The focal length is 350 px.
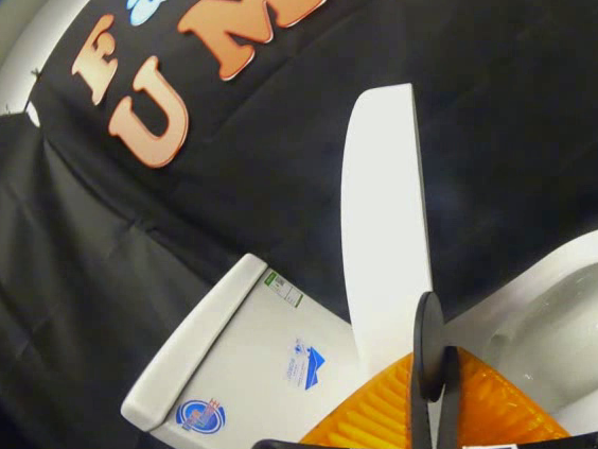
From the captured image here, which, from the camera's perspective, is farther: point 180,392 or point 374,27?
point 374,27

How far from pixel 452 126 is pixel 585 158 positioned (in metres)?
0.463

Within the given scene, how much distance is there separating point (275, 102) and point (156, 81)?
46.9 centimetres

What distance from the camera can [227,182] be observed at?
1.109 m

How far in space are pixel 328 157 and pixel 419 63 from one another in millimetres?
402

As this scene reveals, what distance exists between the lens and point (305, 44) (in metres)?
0.872

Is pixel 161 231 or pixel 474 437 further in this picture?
pixel 161 231

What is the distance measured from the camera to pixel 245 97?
38.53 inches

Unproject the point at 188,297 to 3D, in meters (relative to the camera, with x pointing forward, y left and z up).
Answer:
(1.246, 0.437, -0.301)

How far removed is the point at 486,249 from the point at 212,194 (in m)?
0.930

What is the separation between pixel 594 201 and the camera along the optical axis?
83.3cm

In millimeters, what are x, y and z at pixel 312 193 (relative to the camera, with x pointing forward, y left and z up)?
(1055, -38, 105)

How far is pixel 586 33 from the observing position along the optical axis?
0.613 m

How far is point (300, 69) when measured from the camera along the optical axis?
0.906 meters

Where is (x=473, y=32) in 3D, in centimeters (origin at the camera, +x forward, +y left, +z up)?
(73.6, -42.4, 62.2)

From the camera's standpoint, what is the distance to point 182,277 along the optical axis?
4.168 feet

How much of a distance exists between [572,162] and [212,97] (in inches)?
45.35

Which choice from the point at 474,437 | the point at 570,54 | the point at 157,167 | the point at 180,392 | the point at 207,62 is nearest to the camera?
the point at 474,437

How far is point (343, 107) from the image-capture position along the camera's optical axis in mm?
922

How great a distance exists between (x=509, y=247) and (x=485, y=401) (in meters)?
1.091

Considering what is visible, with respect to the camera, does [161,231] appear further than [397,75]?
Yes

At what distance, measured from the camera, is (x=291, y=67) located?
2.986ft

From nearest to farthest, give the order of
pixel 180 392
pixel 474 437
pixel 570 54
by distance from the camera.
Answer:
pixel 474 437, pixel 180 392, pixel 570 54
